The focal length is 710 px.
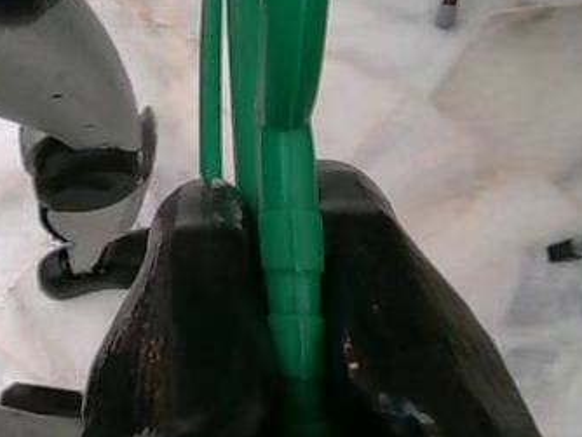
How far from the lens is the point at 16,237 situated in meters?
0.91

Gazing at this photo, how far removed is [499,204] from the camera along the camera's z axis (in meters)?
0.91

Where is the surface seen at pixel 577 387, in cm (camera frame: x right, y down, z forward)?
(32.1, 19.2, 82.5)

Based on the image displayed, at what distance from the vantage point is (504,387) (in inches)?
2.48

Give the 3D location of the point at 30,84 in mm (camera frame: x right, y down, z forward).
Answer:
(-143, -73, 377)

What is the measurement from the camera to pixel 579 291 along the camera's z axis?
0.87 m

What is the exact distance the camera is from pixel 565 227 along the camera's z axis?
898 mm

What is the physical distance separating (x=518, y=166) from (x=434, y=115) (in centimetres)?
12.3

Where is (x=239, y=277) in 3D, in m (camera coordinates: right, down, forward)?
(-0.005, 0.005, 0.064)

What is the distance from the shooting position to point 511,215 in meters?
0.90

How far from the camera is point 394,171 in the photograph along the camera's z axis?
922 millimetres

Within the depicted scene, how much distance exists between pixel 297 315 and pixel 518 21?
3.402ft

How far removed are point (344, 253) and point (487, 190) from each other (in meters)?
0.88

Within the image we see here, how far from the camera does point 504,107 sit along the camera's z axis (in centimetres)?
96.0

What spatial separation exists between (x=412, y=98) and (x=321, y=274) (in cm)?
92.6

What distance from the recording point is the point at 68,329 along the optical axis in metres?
0.85

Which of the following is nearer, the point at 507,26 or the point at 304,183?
the point at 304,183

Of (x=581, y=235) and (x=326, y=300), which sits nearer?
(x=326, y=300)

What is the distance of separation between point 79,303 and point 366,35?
0.54m

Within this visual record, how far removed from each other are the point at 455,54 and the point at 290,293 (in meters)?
0.98
